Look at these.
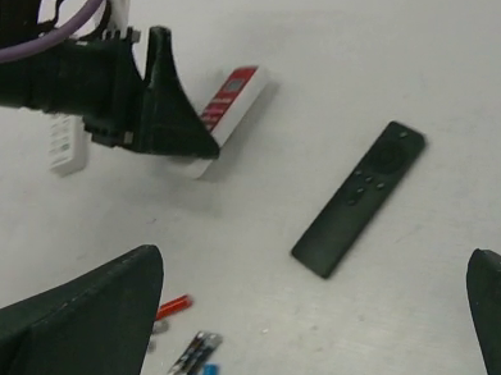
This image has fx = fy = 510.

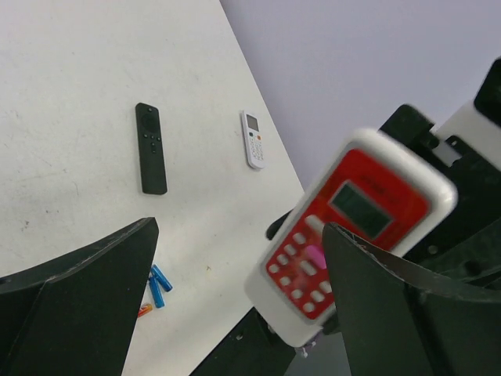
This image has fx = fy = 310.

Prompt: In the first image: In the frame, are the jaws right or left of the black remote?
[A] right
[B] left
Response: [B] left

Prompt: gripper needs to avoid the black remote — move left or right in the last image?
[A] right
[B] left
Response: [A] right

